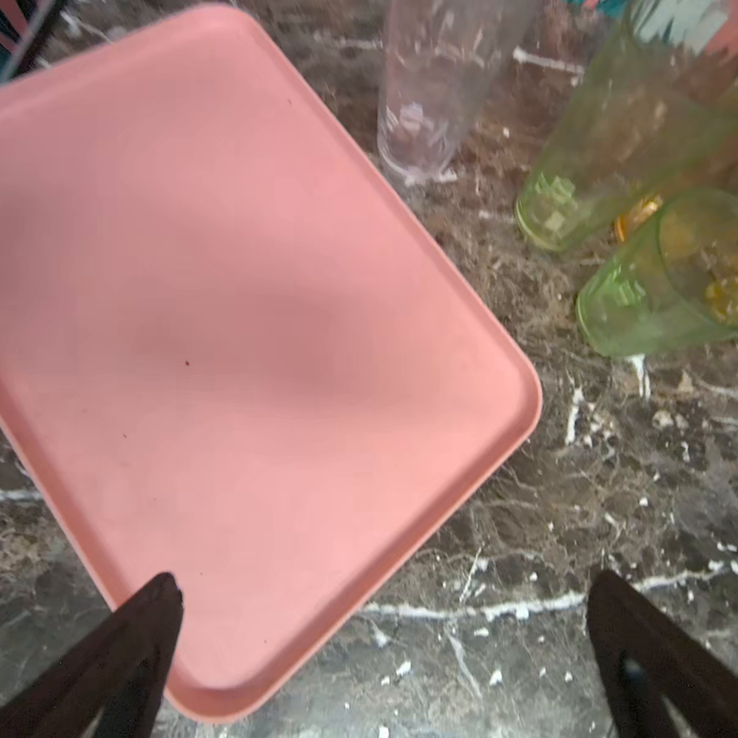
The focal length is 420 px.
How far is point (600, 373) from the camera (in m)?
0.30
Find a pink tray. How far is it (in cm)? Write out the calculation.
Pixel: (254, 382)
Edge pixels: (50, 68), (383, 581)
Span in the image = sqrt((383 - 50)^2 + (581 - 68)^2) = 612 px
True span: about 39.4 cm
Distance from the camera = focal length * true span / span in the image = 420 * 39.4 / 612 = 27.0 cm
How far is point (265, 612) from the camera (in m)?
0.23
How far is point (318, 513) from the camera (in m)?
0.25
